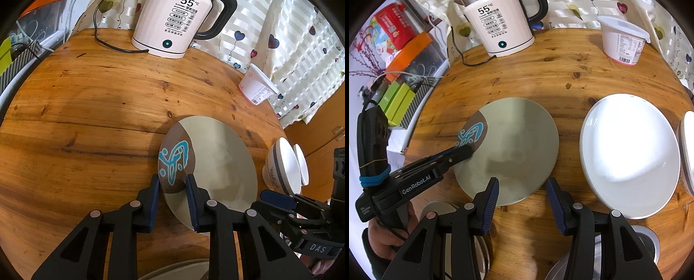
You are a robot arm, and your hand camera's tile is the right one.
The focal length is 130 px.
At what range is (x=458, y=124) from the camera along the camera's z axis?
0.760 feet

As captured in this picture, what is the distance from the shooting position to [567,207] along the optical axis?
0.076 m

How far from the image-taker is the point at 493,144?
18.1 centimetres

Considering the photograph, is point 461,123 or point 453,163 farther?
point 461,123

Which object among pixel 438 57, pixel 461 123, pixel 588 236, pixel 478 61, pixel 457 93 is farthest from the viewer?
pixel 438 57

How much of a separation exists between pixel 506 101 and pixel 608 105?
0.463 feet

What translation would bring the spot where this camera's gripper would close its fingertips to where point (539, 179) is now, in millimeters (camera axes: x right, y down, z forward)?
(18, -1, 7)

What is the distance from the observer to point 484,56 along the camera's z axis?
0.327m

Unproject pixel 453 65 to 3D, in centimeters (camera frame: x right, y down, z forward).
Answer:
(-26.0, -31.1, 38.9)

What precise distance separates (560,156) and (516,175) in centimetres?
5.8

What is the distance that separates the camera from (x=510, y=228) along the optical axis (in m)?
0.139

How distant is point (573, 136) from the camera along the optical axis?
0.158 meters

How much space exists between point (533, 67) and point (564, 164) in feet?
0.659

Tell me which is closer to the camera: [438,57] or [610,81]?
[610,81]

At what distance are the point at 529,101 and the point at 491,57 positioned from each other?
0.231 m

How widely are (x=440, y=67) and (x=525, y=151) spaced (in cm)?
61.8

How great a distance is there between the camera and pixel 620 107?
9.2 cm

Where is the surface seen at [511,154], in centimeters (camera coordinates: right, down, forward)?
(-1.2, 1.1, 16.8)

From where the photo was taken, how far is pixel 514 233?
0.443ft

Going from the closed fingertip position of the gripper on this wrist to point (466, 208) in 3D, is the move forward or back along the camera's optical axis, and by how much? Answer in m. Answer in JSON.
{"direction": "back", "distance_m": 0.057}

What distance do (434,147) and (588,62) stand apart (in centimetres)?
35.9

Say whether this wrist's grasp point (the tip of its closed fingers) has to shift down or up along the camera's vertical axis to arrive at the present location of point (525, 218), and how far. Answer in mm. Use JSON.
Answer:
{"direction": "down", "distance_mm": 49}

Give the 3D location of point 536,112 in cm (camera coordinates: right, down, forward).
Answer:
(2.1, -4.4, 16.7)

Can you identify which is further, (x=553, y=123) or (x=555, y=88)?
(x=555, y=88)

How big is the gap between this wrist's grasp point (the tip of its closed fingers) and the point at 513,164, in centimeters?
3.7

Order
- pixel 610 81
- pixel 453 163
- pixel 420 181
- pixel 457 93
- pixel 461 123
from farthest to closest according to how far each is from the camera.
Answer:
pixel 457 93 > pixel 461 123 > pixel 610 81 > pixel 453 163 > pixel 420 181

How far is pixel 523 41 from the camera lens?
0.850 ft
